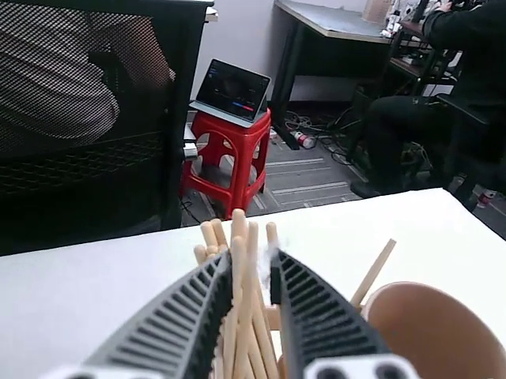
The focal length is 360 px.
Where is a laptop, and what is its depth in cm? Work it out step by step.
Location: (232, 91)
Edges: (223, 119), (242, 68)
Span in the image = √((242 - 223)² + (119 - 68)²) = 54 px
Real span ≈ 20.3 cm
Depth = focal length · real span / span in the image = 360 · 20.3 / 54 = 135.3 cm
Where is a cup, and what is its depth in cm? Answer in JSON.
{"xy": [428, 328], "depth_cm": 21.0}
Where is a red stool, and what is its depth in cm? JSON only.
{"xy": [243, 140], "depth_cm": 134.9}
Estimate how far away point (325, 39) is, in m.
2.094
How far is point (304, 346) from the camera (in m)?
0.085
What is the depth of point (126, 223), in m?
0.732
